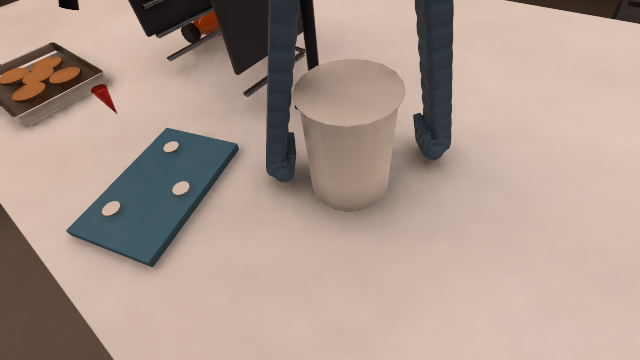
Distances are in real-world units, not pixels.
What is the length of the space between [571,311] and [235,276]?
30.2cm

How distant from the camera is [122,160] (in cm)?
43.3

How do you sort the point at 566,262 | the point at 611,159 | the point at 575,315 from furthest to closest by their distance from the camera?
the point at 611,159 > the point at 566,262 > the point at 575,315

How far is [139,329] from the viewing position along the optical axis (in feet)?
0.943

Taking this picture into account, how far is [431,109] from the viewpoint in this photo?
317mm

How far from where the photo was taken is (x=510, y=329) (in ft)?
0.861

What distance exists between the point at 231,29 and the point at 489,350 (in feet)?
1.356

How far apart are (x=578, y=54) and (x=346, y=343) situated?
0.569m

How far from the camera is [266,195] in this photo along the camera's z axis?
0.373 m

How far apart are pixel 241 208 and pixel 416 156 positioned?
223mm

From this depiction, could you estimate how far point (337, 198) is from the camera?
333 millimetres

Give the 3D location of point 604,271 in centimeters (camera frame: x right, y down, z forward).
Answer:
(25.9, 8.3, 28.6)

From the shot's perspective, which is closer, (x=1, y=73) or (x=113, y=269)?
(x=113, y=269)

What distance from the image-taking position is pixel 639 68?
1.529 ft

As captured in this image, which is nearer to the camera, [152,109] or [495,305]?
[495,305]

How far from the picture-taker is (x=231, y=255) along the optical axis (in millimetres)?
327

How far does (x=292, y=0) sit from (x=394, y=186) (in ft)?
0.736

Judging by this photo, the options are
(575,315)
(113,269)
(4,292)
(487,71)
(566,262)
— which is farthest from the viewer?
(4,292)

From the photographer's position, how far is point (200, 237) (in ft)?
1.129

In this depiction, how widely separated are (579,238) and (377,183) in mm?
203

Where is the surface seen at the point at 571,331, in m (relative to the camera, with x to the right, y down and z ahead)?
(0.207, 0.125, 0.258)

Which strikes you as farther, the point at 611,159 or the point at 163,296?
the point at 611,159

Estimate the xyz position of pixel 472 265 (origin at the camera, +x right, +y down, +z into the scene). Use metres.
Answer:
(0.146, 0.082, 0.299)
